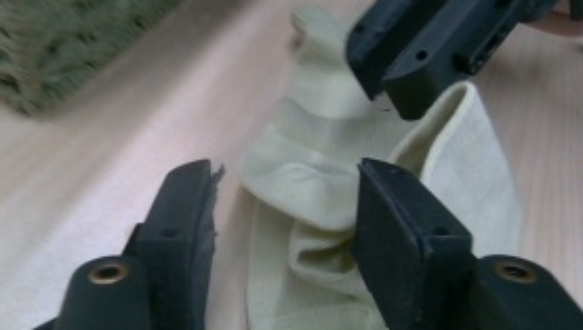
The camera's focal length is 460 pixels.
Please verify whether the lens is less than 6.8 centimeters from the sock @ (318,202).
no

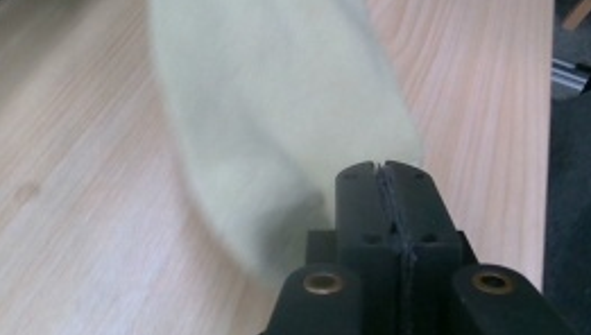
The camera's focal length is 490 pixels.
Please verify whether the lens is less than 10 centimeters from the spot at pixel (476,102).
no

